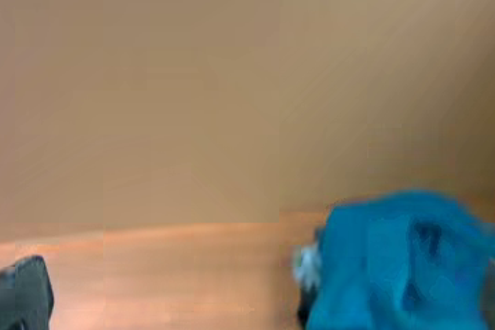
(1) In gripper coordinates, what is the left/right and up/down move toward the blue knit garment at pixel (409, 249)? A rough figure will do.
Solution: right: 148 mm, down: 271 mm
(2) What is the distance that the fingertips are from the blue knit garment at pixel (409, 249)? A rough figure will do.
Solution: 445 mm
